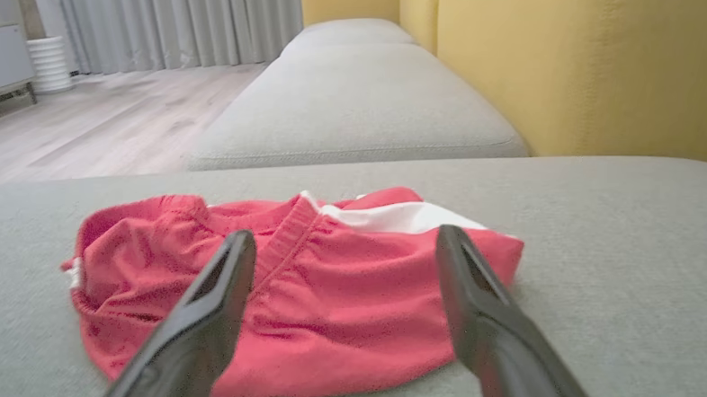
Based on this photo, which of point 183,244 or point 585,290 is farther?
point 585,290

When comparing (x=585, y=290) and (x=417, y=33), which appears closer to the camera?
(x=585, y=290)

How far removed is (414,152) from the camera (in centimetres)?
66.6

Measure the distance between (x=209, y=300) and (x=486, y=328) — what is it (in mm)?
52

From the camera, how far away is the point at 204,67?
369.6 cm

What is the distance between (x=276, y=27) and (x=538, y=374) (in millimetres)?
3895

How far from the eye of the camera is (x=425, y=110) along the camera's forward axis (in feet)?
2.450

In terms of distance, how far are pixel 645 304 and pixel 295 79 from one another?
877mm

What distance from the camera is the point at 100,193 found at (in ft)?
1.472

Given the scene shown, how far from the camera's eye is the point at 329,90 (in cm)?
87.4

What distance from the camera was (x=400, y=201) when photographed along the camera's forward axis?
0.977 feet

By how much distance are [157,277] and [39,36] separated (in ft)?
11.935

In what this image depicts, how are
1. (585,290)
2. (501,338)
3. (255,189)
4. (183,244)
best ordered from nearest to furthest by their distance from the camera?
1. (501,338)
2. (183,244)
3. (585,290)
4. (255,189)

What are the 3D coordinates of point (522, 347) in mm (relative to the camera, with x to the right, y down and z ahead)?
(27, 24, 72)

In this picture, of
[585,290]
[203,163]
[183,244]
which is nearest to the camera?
[183,244]

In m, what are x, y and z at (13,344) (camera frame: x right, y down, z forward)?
(-0.204, 0.088, 0.252)

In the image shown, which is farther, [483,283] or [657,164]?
[657,164]

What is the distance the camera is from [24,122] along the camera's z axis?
232.4cm

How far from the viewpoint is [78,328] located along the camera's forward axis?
26.1 centimetres

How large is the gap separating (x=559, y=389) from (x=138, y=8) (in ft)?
13.784

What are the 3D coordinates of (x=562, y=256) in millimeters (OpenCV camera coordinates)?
(143, 40, 306)

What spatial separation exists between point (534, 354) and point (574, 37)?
652 millimetres

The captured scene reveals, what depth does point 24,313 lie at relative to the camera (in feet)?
0.904
